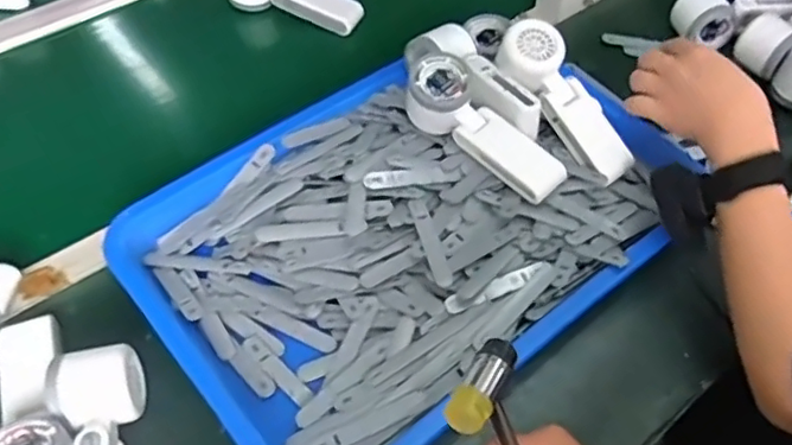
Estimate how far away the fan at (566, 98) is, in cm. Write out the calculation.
Edges: (509, 27), (630, 168)
Real size ~ 17.1 cm
Apparent size = sqrt((630 - 509)**2 + (168 - 27)**2) = 186 px
Focal length ~ 660 px
Distance from the camera = focal length * real size / apparent size = 660 * 17.1 / 186 = 60.7 cm
